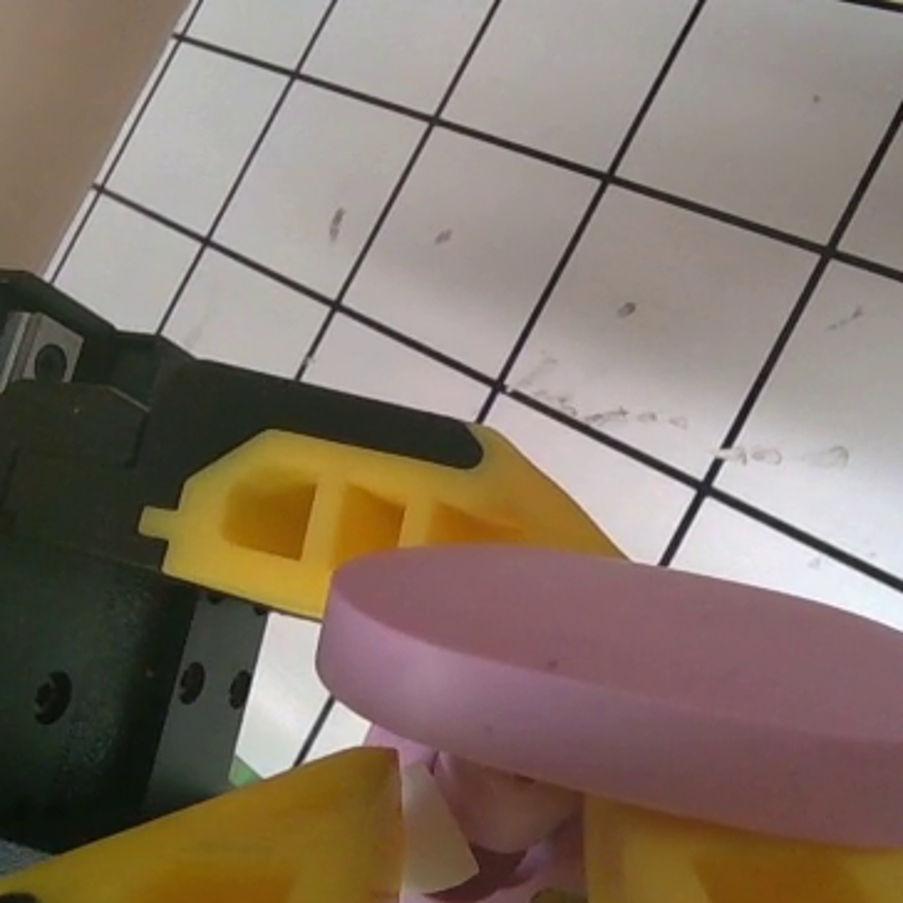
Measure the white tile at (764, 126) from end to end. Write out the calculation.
True span ~ 9.2 cm
Opposite edges: (723, 206), (828, 3)
Span in pixels = sqrt((828 - 723)**2 + (206 - 3)**2) = 229 px
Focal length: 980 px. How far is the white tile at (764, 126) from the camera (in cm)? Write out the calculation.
Depth = focal length * true span / span in pixels = 980 * 9.2 / 229 = 39.4 cm
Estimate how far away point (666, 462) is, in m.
0.376
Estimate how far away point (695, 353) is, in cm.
38.1
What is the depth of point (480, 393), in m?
0.421
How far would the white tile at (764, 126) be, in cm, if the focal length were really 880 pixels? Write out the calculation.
Depth = focal length * true span / span in pixels = 880 * 9.2 / 229 = 35.4 cm
